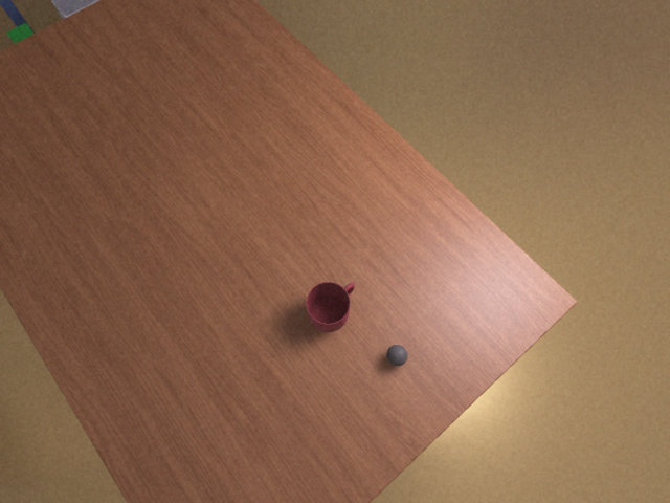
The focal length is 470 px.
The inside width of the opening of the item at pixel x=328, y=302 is 3.3 in.
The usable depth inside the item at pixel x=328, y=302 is 2.9 in.
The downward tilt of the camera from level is 67°.
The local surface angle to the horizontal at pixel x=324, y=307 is 0°.
